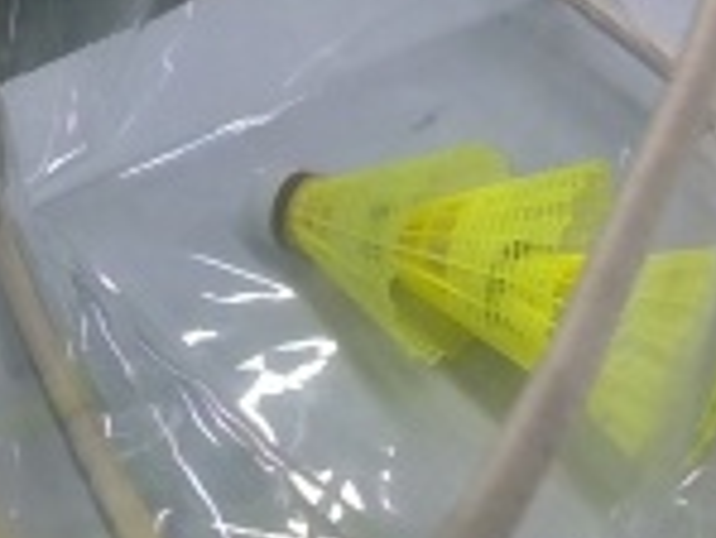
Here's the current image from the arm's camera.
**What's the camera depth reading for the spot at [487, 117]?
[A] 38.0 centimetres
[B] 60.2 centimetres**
[A] 38.0 centimetres

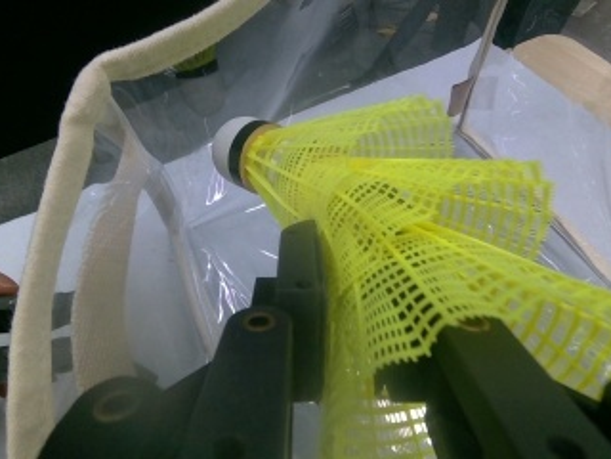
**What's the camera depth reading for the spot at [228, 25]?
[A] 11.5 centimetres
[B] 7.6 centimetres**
[A] 11.5 centimetres

